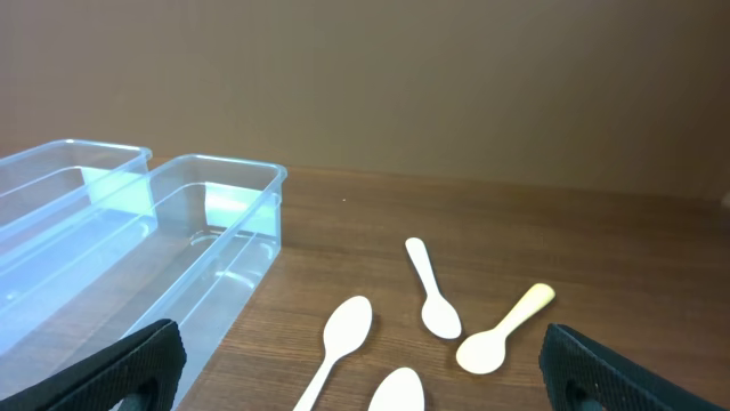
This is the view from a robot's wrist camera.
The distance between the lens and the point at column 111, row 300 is 348 millimetres.
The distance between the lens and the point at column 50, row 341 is 304 millimetres.
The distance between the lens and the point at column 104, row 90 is 602 millimetres.
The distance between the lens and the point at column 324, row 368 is 294 millimetres.
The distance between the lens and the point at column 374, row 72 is 550 millimetres.
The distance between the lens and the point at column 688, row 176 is 592 millimetres.
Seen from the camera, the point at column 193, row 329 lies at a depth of 261 millimetres.
